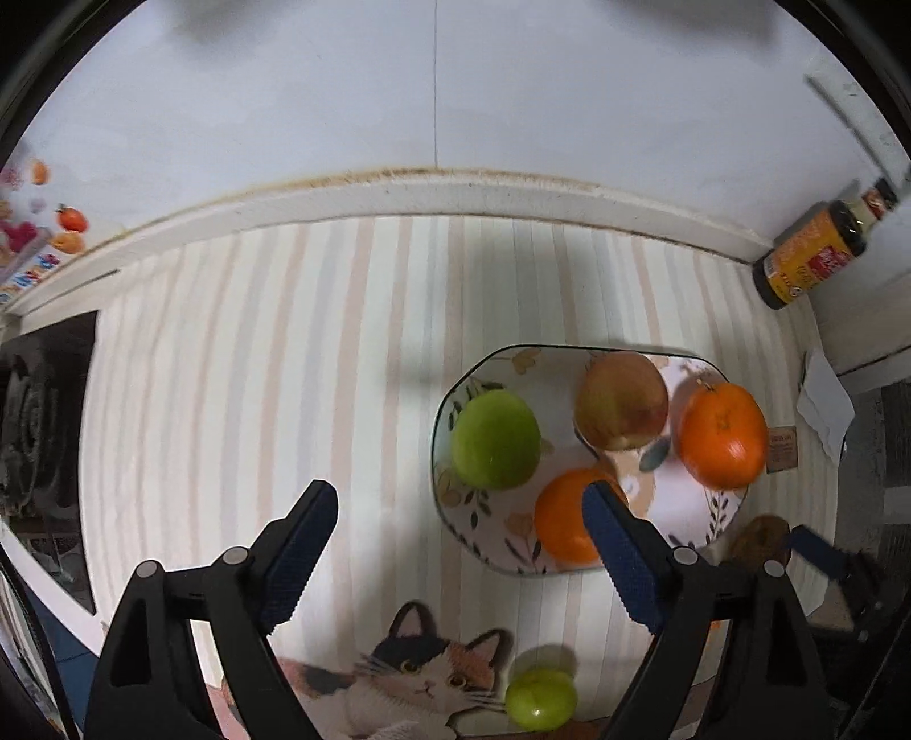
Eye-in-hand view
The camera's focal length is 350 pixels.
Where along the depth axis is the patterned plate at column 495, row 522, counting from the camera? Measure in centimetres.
Approx. 22.6 centimetres.
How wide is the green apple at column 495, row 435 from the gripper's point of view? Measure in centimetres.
Approx. 5.4 centimetres.
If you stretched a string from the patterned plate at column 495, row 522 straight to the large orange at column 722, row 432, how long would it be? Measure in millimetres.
Approx. 172 millimetres.
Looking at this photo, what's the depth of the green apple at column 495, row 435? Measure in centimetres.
Approx. 19.6 centimetres.
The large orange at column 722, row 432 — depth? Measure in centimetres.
Approx. 18.8 centimetres.
